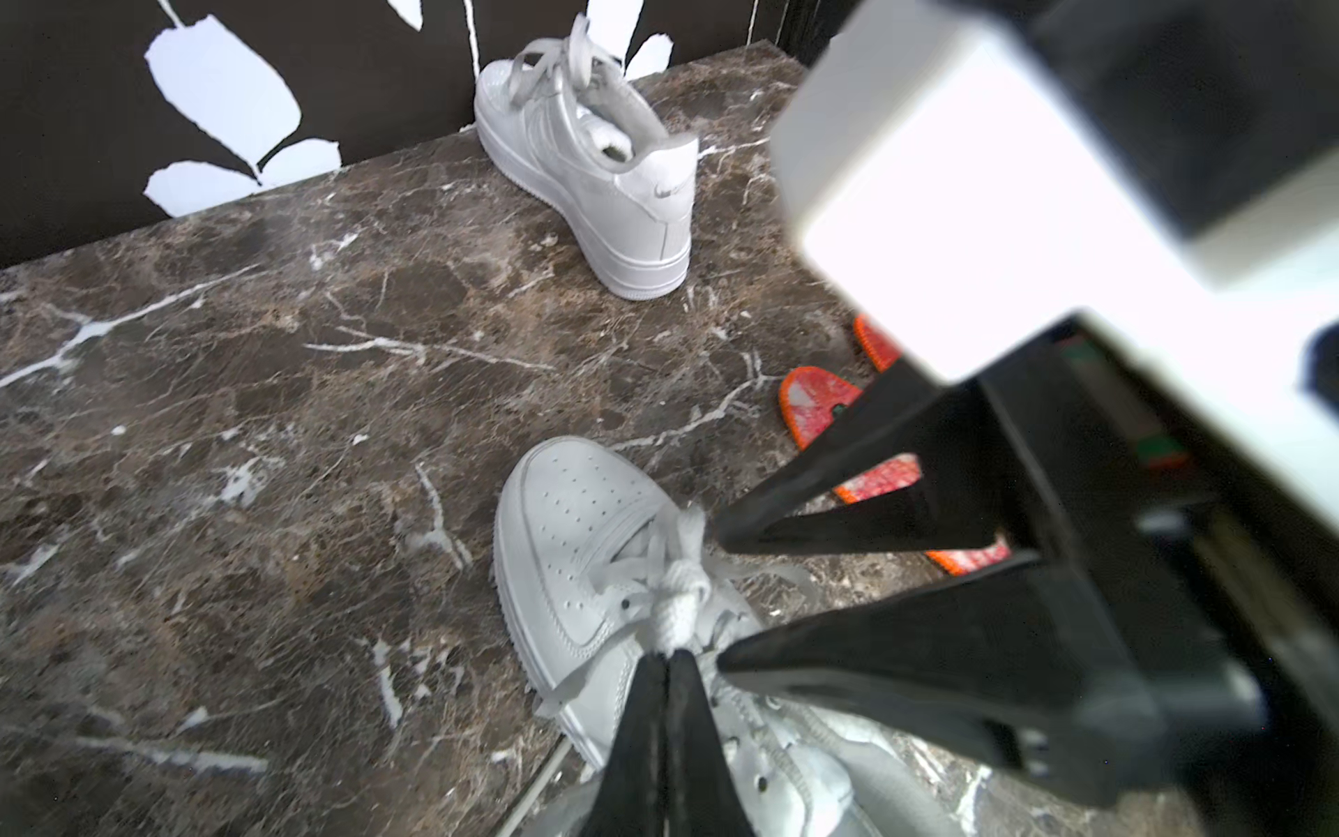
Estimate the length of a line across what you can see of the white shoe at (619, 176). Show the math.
True span: about 18.9 cm
Endpoints: (514, 61), (688, 253)
Apparent span = sqrt((688 - 514)^2 + (253 - 61)^2) = 259 px
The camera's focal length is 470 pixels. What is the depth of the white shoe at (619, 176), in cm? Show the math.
Distance = focal length * true span / apparent span = 470 * 18.9 / 259 = 34.3 cm
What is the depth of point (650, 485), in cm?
24.2
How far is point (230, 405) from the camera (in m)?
0.296
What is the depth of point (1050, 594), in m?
0.072
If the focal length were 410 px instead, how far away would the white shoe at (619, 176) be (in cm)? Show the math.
Distance = focal length * true span / apparent span = 410 * 18.9 / 259 = 29.9 cm
